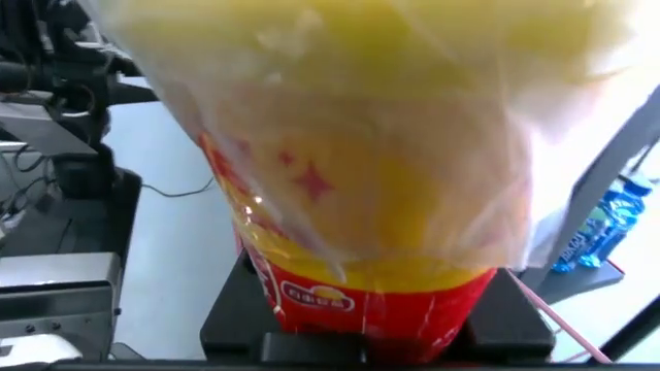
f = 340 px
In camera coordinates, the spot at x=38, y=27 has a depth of 410 millimetres.
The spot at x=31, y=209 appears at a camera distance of 499 millimetres.
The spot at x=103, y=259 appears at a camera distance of 466 millimetres.
